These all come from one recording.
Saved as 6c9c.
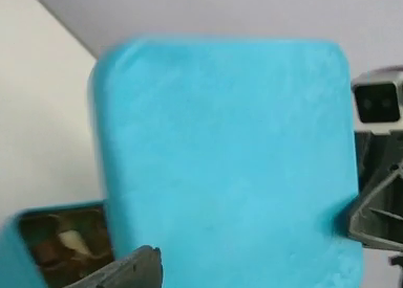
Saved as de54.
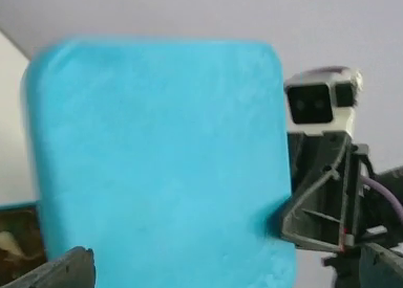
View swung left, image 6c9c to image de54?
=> No.
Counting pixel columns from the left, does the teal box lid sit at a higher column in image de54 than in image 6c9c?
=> No.
